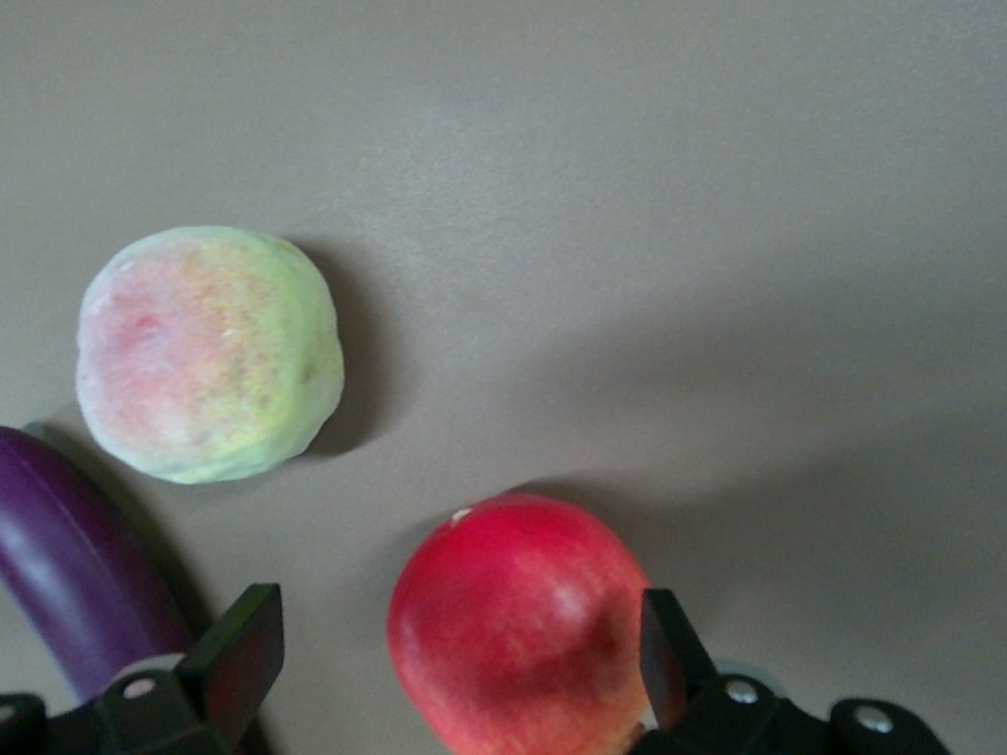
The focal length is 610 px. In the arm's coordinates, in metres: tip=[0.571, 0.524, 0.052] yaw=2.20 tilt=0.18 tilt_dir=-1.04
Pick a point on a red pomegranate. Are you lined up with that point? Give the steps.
Red pomegranate: at (518, 628)
Spot straight below the gripper: (467, 601)
Gap right in the picture ≈ 0.016 m
Gap up in the picture ≈ 0.000 m
Picture right, in the arm's axes = (cos(yaw), sin(yaw)) = (cos(2.20), sin(2.20)) = (-0.589, 0.808)
Picture up, in the arm's axes = (-sin(yaw), cos(yaw)) = (-0.808, -0.589)
Move = gap right * picture right + gap up * picture up = 0.016 * (-0.589, 0.808) + 0.000 * (-0.808, -0.589) = (-0.009, 0.013) m
Target = tip + move = (0.571, 0.524) + (-0.009, 0.013) = (0.562, 0.537) m
Length of the move = sqrt((-0.009)^2 + 0.013^2) = 0.016 m
Lined up (within 0.02 m)? 0.016 < 0.02, so yes
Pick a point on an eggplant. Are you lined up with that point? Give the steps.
Eggplant: at (71, 574)
Spot straight below the gripper: (467, 601)
Gap right in the picture ≈ -0.147 m
Gap up in the picture ≈ -0.012 m, after correcting for the viewing angle (in raw pixels, the point is above the landing spot)
Picture right, in the arm's axes = (cos(yaw), sin(yaw)) = (cos(2.20), sin(2.20)) = (-0.589, 0.808)
Picture up, in the arm's axes = (-sin(yaw), cos(yaw)) = (-0.808, -0.589)
Move = gap right * picture right + gap up * picture up = -0.147 * (-0.589, 0.808) + (-0.012) * (-0.808, -0.589) = (0.096, -0.112) m
Target = tip + move = (0.571, 0.524) + (0.096, -0.112) = (0.667, 0.412) m
Length of the move = sqrt(0.096^2 + (-0.112)^2) = 0.148 m
Lined up (within 0.02 m)? 0.148 >= 0.02, so no
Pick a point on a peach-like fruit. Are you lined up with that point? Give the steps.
Peach-like fruit: at (210, 354)
Spot straight below the gripper: (467, 601)
Gap right in the picture ≈ -0.065 m
Gap up in the picture ≈ 0.067 m
Picture right, in the arm's axes = (cos(yaw), sin(yaw)) = (cos(2.20), sin(2.20)) = (-0.589, 0.808)
Picture up, in the arm's axes = (-sin(yaw), cos(yaw)) = (-0.808, -0.589)
Move = gap right * picture right + gap up * picture up = -0.065 * (-0.589, 0.808) + 0.067 * (-0.808, -0.589) = (-0.016, -0.092) m
Target = tip + move = (0.571, 0.524) + (-0.016, -0.092) = (0.555, 0.432) m
Length of the move = sqrt((-0.016)^2 + (-0.092)^2) = 0.093 m
Lined up (within 0.02 m)? 0.093 >= 0.02, so no
